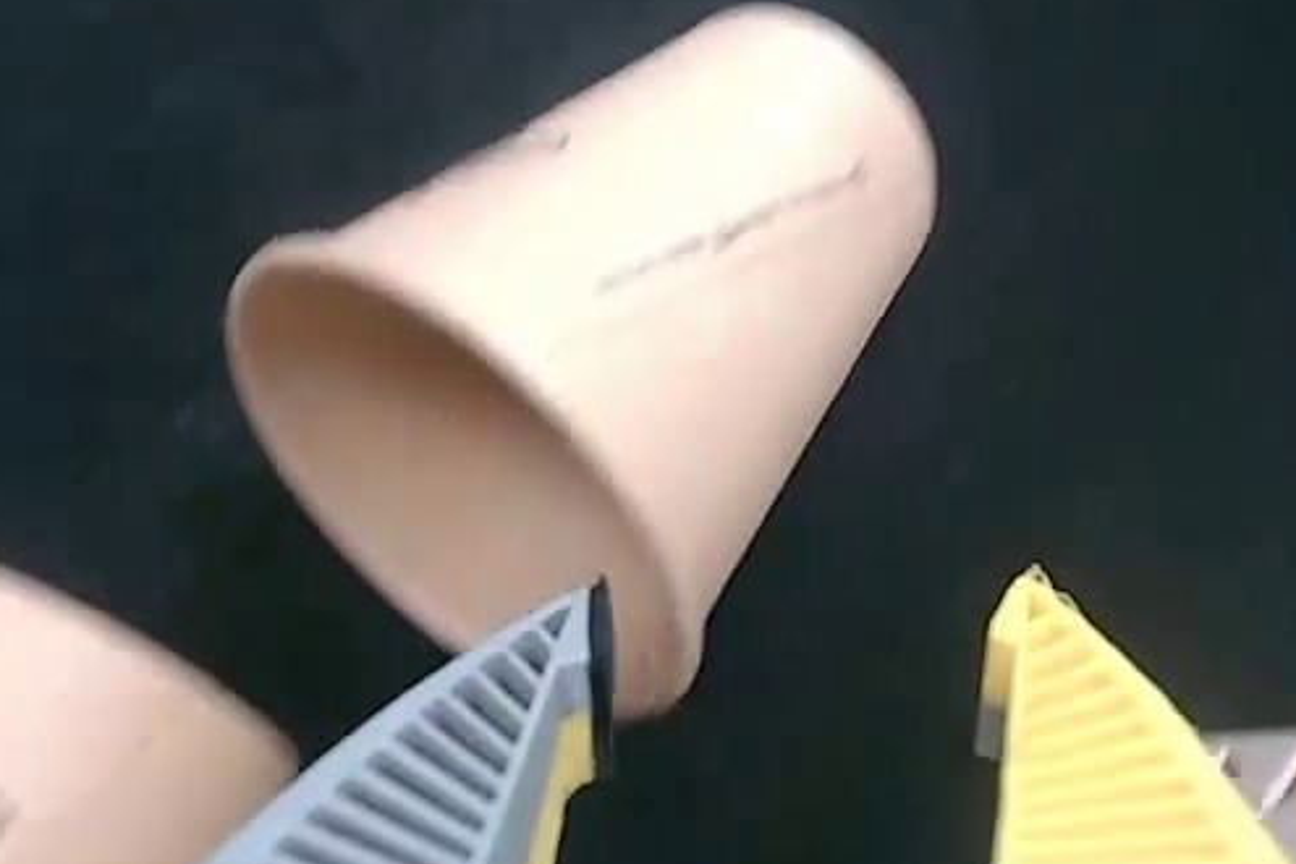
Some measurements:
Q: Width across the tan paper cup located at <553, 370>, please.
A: 2.4 inches.
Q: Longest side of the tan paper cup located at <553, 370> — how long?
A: 3.9 inches.
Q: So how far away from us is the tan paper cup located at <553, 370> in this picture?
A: 4.7 inches.
